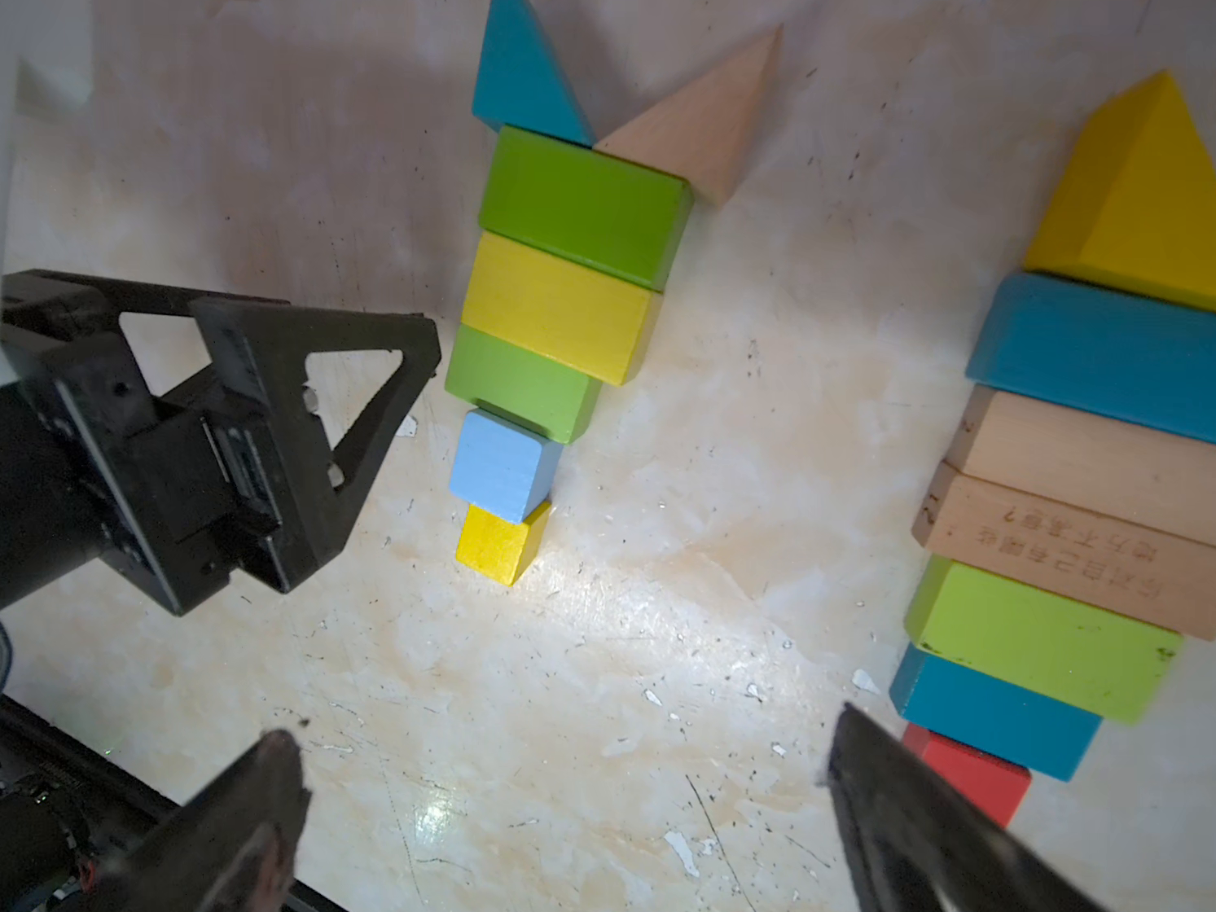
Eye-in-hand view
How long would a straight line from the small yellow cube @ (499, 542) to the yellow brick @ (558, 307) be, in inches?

3.2 in

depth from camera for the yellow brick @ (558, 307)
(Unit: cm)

17.8 cm

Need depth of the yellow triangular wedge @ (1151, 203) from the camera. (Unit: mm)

131 mm

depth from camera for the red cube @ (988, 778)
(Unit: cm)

17.7 cm

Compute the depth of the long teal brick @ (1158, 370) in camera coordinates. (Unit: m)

0.146 m

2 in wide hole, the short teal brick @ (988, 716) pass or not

yes

